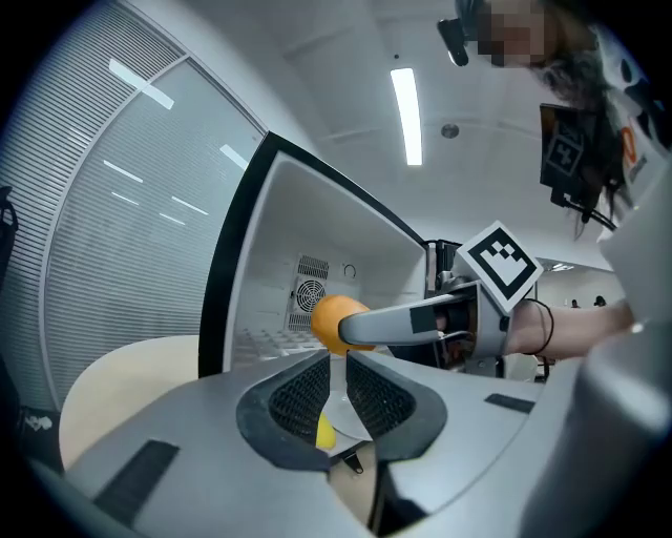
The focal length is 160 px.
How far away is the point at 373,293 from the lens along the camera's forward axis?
447mm

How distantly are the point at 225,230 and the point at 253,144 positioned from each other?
151.3cm

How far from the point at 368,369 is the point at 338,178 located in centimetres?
21.5

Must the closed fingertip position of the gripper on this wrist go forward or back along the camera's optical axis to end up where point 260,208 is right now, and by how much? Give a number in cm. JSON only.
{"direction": "forward", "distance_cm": 2.7}

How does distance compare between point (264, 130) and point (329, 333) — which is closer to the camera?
point (329, 333)

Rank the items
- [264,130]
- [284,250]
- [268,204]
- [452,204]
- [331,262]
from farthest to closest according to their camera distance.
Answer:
[452,204] → [264,130] → [331,262] → [284,250] → [268,204]

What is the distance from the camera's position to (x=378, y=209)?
0.245m

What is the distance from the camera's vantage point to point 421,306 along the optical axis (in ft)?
0.378

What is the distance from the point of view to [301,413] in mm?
71

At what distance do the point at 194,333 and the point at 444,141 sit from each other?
339.1 cm

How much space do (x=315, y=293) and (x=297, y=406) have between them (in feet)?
1.042

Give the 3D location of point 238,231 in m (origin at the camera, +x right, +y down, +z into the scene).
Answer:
(-0.085, -0.033, 0.123)

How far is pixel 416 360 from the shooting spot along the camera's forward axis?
161 millimetres

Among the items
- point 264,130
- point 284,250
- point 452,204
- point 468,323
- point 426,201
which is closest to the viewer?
point 468,323

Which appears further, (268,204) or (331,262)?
(331,262)

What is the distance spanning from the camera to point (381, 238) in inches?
12.43

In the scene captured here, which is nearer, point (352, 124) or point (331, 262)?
point (331, 262)

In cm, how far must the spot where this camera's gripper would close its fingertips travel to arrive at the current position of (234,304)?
9.8

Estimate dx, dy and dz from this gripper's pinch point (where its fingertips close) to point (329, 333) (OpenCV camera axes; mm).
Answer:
(-16, 10, 41)

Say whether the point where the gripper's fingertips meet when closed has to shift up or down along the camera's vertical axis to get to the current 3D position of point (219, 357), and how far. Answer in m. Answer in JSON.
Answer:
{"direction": "down", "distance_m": 0.021}

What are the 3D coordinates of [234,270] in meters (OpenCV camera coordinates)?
(-0.086, 0.001, 0.120)

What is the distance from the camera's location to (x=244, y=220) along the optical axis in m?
0.126

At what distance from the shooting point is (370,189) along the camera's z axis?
282.8cm

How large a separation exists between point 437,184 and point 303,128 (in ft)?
7.252

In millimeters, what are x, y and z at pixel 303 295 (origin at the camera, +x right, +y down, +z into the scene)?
(-78, 61, 367)

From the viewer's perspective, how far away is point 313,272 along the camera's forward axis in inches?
15.48

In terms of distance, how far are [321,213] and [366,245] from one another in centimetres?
15.2
